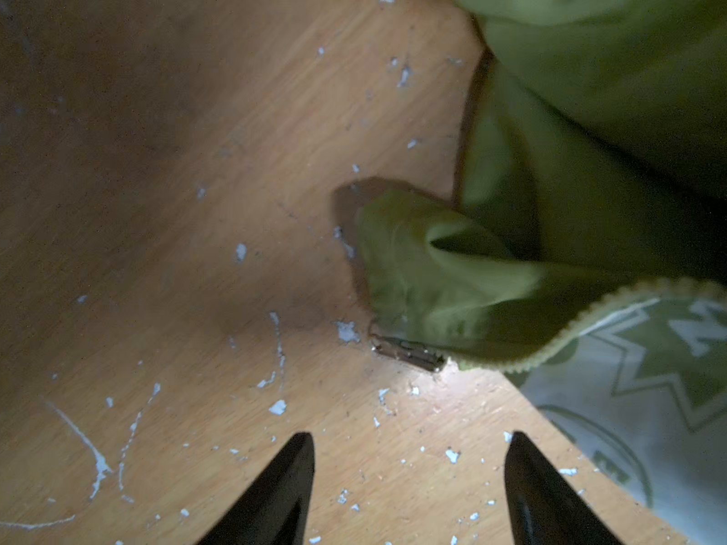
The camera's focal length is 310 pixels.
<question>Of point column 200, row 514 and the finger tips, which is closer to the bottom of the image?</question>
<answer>Point column 200, row 514.</answer>
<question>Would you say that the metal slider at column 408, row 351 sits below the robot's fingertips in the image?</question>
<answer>No.</answer>
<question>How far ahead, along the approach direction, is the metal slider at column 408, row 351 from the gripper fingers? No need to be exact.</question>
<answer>4 centimetres.</answer>
